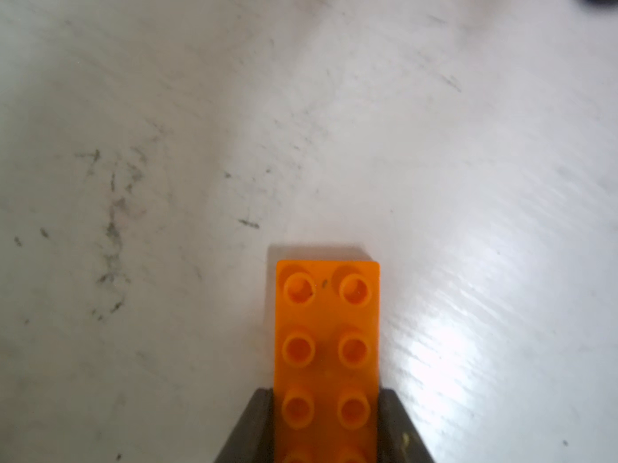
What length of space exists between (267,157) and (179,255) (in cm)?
4.1

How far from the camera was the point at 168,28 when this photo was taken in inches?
3.90

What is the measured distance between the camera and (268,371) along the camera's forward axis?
98mm

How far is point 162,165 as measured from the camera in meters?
0.099

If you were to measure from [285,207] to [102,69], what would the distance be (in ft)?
0.236

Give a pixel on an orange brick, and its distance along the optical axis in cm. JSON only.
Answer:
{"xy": [327, 331], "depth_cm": 8.6}

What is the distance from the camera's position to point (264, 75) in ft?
0.319

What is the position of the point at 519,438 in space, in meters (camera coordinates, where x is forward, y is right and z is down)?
(0.093, 0.069, 0.064)

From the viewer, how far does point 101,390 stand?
10.0cm

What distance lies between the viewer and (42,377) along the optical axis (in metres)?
0.101

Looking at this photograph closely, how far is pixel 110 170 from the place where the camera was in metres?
0.100

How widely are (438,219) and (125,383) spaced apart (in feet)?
0.373

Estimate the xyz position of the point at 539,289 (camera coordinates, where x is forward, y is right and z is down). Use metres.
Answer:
(0.092, 0.075, 0.018)

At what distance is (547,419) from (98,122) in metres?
0.172

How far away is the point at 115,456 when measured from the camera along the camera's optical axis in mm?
100
